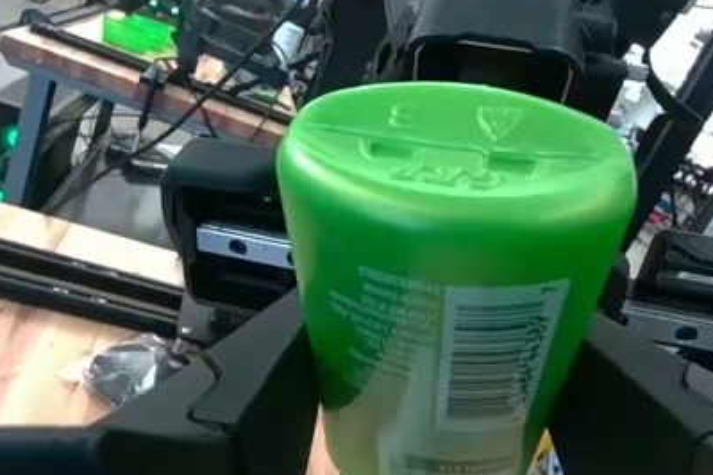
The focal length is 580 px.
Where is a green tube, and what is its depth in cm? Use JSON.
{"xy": [458, 183], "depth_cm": 6.3}
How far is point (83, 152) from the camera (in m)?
2.538
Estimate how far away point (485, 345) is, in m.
0.069
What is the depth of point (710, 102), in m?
0.605
